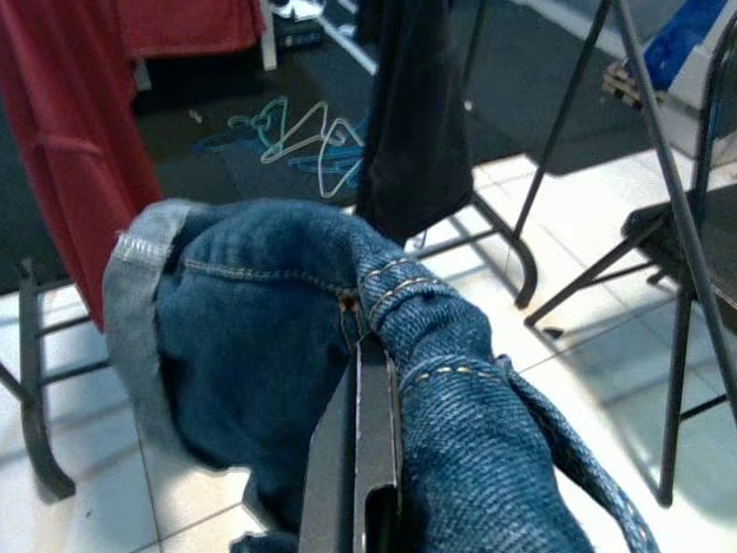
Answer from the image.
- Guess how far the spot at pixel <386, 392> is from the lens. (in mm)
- approximately 81 millimeters
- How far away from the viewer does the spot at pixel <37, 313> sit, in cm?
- approximately 87.2 centimeters
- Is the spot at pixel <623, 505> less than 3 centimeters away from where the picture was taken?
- no
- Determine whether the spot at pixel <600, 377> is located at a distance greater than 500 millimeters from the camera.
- yes
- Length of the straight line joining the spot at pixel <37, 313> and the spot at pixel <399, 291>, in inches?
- approximately 38.7 inches
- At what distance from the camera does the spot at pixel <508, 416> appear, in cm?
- approximately 7.5 centimeters
